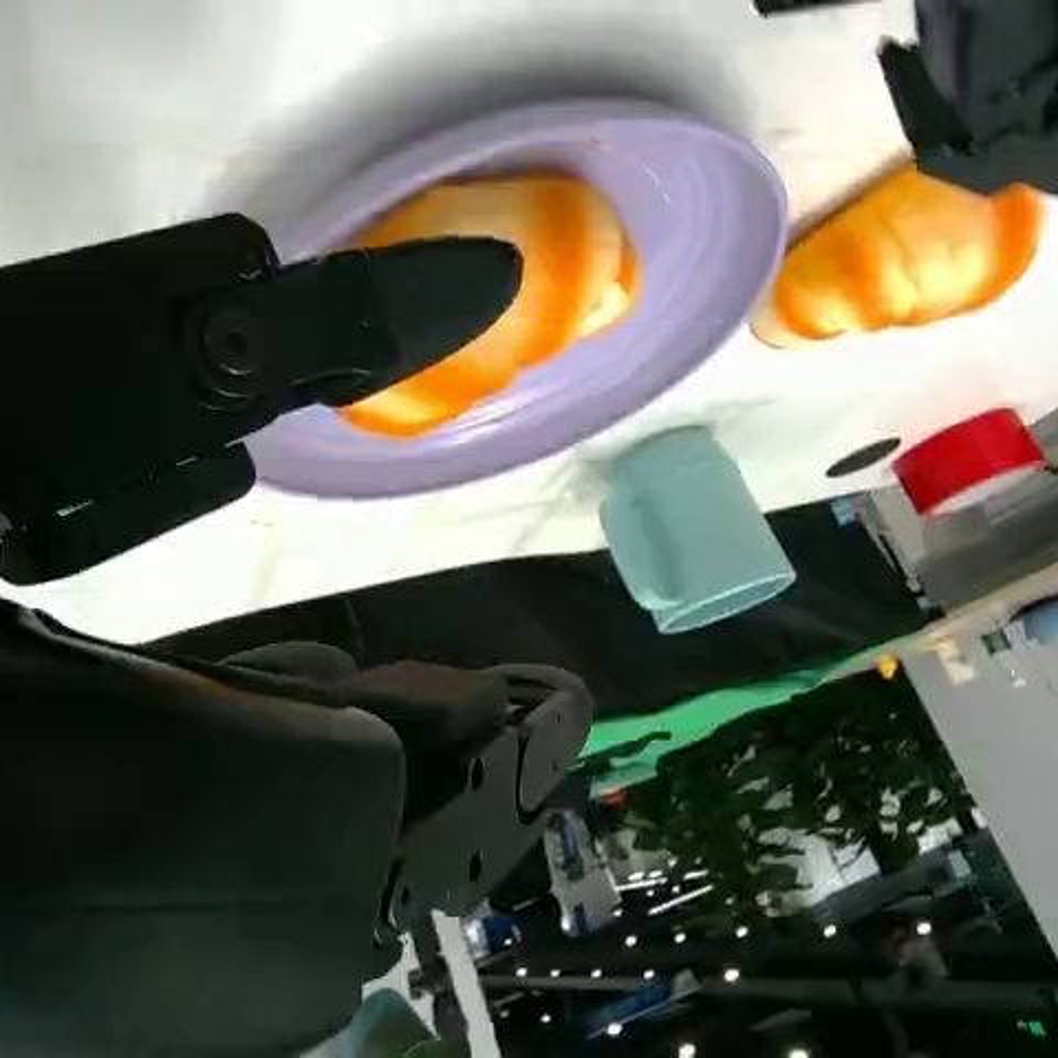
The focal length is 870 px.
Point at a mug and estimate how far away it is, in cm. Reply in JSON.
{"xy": [695, 549], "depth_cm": 44.8}
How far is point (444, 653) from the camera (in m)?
0.89
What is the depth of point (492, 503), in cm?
49.1
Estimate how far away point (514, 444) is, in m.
0.38
